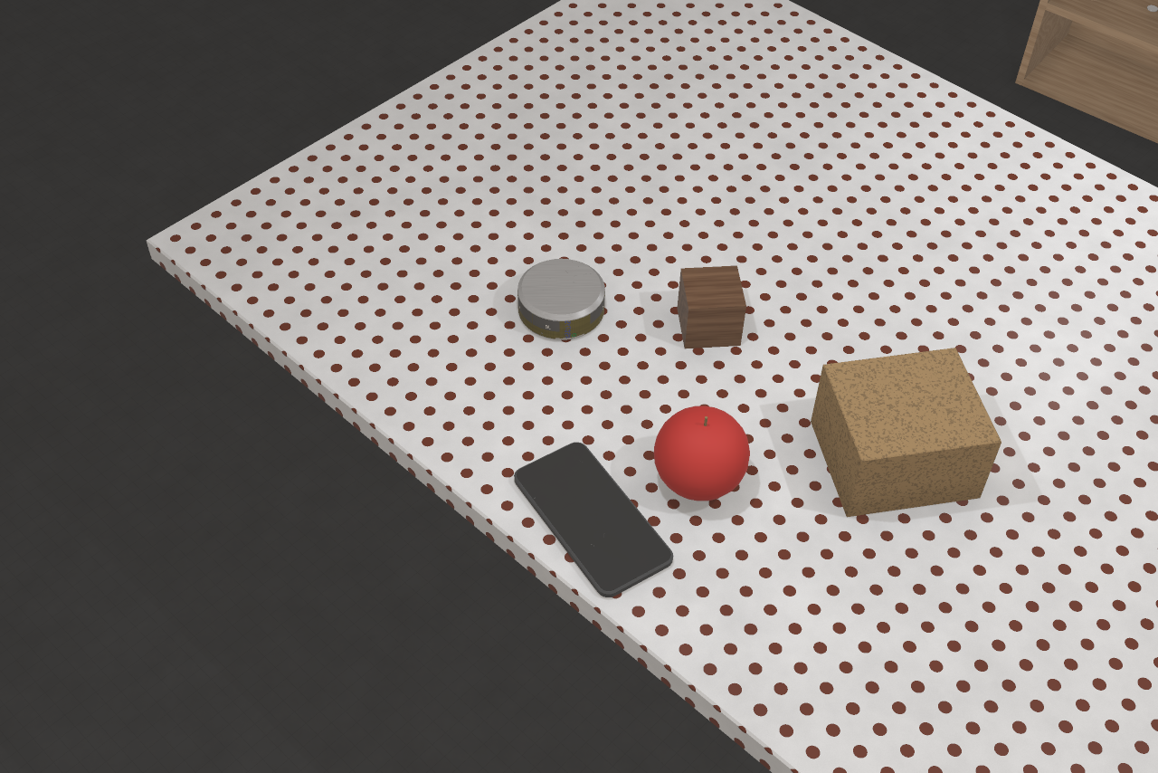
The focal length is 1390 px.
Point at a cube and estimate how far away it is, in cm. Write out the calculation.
Position in the image: (711, 307)
Opposite edges: (709, 267), (713, 347)
Span in pixels = √((713 − 709)² + (347 − 267)²) = 80 px
Physical span ≈ 7.6 cm
Distance = focal length × physical span ÷ span in pixels = 1390 × 7.6 ÷ 80 = 132.1 cm
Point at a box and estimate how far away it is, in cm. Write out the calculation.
Position in the image: (903, 432)
Opposite edges: (819, 443), (990, 418)
Span in pixels = √((990 − 819)² + (443 − 418)²) = 173 px
Physical span ≈ 14.9 cm
Distance = focal length × physical span ÷ span in pixels = 1390 × 14.9 ÷ 173 = 119.7 cm
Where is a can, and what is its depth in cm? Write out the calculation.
Position in the image: (561, 299)
Opposite edges: (517, 299), (604, 299)
Span in pixels = 604 − 517 = 87 px
Physical span ≈ 8.3 cm
Distance = focal length × physical span ÷ span in pixels = 1390 × 8.3 ÷ 87 = 132.6 cm
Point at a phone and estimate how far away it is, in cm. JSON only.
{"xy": [593, 519], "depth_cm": 119.7}
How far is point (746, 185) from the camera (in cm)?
150.2
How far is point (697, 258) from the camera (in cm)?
142.6
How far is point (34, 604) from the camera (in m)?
2.028
